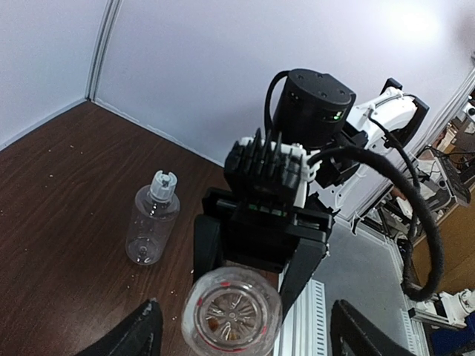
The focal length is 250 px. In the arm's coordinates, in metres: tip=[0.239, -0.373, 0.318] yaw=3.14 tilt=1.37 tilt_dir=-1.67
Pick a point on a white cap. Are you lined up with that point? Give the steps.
White cap: at (164, 183)
Going straight down, the gripper lands at: (219, 336)
Gap right in the picture ≈ -0.060 m
Gap up in the picture ≈ 0.208 m
Picture right, in the arm's axes = (cos(yaw), sin(yaw)) = (cos(3.14), sin(3.14)) = (-1.000, 0.002)
Picture up, in the arm's axes = (-sin(yaw), cos(yaw)) = (-0.002, -1.000)
Move = gap right × picture right + gap up × picture up = -0.060 × (-1.000, 0.002) + 0.208 × (-0.002, -1.000) = (0.060, -0.208) m
Target = tip + move = (0.239, -0.373) + (0.060, -0.208) = (0.299, -0.581) m
Length of the move = √(0.060² + (-0.208)²) = 0.216 m
Lined up (within 0.02 m)? 0.216 ≥ 0.02, so no
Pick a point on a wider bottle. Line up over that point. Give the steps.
Wider bottle: at (156, 211)
Going straight down, the gripper lands at: (219, 336)
Gap right in the picture ≈ -0.059 m
Gap up in the picture ≈ 0.198 m
Picture right, in the arm's axes = (cos(yaw), sin(yaw)) = (cos(3.14), sin(3.14)) = (-1.000, 0.002)
Picture up, in the arm's axes = (-sin(yaw), cos(yaw)) = (-0.002, -1.000)
Move = gap right × picture right + gap up × picture up = -0.059 × (-1.000, 0.002) + 0.198 × (-0.002, -1.000) = (0.059, -0.198) m
Target = tip + move = (0.239, -0.373) + (0.059, -0.198) = (0.298, -0.571) m
Length of the move = √(0.059² + (-0.198)²) = 0.207 m
Lined up to begin with (within 0.02 m)? 0.207 ≥ 0.02, so no
